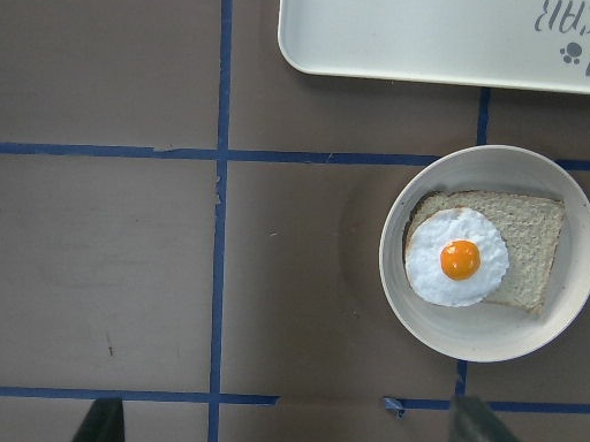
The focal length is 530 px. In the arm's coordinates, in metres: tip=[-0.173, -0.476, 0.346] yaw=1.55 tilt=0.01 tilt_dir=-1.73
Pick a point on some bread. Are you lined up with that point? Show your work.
Bread: at (528, 222)
Where the gripper would land: (257, 241)
Error right in the picture ≈ 0.247 m
Error up in the picture ≈ 0.018 m
Picture right, in the arm's axes = (cos(yaw), sin(yaw)) = (cos(1.55), sin(1.55)) = (0.021, 1.000)
Picture up, in the arm's axes = (-sin(yaw), cos(yaw)) = (-1.000, 0.021)
Move = error right × picture right + error up × picture up = 0.247 × (0.021, 1.000) + 0.018 × (-1.000, 0.021) = (-0.013, 0.247) m
Target = tip + move = (-0.173, -0.476) + (-0.013, 0.247) = (-0.186, -0.229) m
Distance to move = √((-0.013)² + 0.247²) = 0.247 m
Lined up (within 0.02 m)? 0.247 ≥ 0.02, so no
